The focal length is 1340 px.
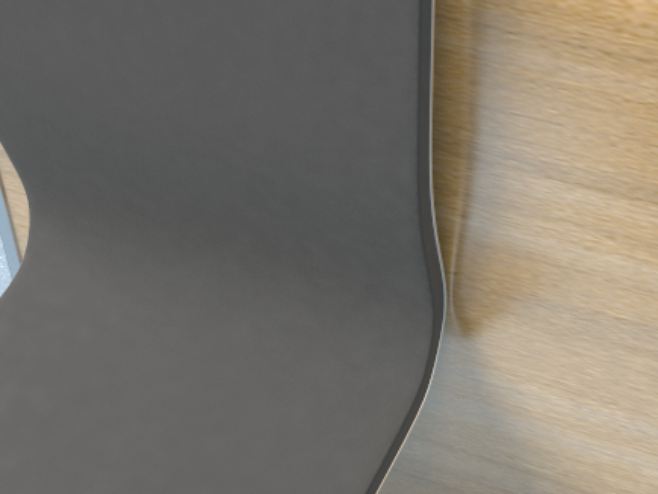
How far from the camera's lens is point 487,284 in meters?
1.33

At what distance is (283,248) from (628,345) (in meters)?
0.36

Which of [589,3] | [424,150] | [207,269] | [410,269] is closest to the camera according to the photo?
[589,3]

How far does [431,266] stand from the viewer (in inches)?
51.1

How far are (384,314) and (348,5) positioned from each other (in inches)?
13.8

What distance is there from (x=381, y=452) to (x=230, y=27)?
1.41 feet

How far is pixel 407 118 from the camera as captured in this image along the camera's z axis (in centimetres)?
118

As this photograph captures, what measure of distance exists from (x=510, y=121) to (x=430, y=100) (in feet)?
0.26

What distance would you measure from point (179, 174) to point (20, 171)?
23cm

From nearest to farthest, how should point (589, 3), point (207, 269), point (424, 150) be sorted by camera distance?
point (589, 3) < point (424, 150) < point (207, 269)

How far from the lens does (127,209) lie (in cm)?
146

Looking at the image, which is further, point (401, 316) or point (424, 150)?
point (401, 316)

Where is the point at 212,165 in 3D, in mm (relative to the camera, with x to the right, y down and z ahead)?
(-110, -77, 1329)

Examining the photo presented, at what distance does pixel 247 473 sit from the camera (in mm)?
1330

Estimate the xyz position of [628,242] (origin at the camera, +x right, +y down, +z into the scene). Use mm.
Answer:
(276, -6, 1223)

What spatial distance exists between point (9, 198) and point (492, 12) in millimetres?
691

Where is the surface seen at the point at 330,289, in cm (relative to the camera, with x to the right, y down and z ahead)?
(0, 4, 139)

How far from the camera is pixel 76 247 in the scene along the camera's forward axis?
5.02 ft

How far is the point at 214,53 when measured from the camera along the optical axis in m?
1.25

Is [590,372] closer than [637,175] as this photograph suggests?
No

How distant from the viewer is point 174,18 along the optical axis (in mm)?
1248

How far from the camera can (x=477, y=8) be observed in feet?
3.83

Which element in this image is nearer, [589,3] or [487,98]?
[589,3]
